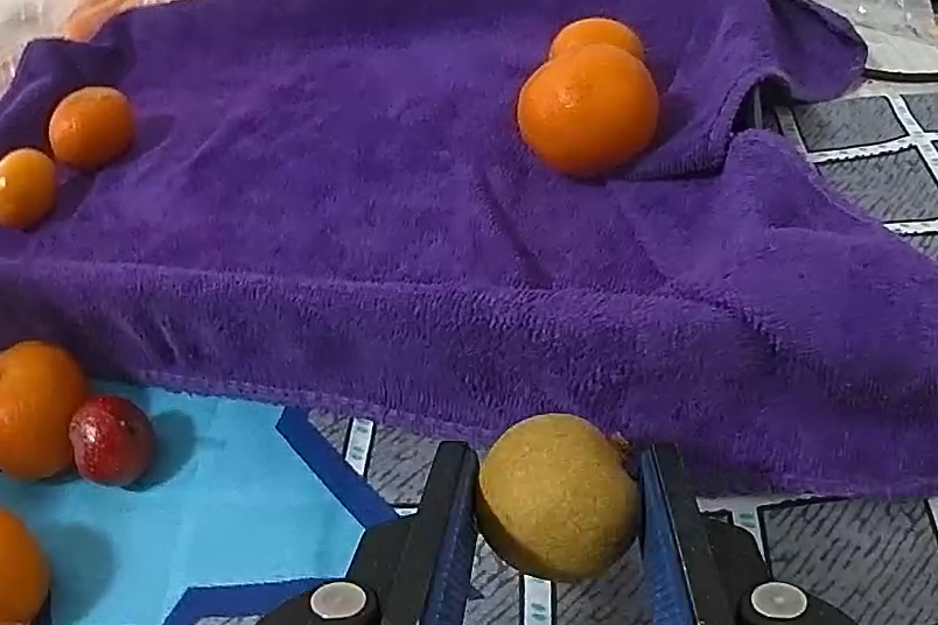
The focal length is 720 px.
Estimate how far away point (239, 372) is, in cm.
16.7
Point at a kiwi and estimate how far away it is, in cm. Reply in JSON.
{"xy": [559, 500], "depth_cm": 10.3}
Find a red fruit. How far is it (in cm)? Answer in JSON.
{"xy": [112, 437], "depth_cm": 14.8}
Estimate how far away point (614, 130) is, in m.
0.198
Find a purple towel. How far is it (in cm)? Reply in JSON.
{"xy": [326, 222], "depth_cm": 21.8}
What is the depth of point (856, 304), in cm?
12.9
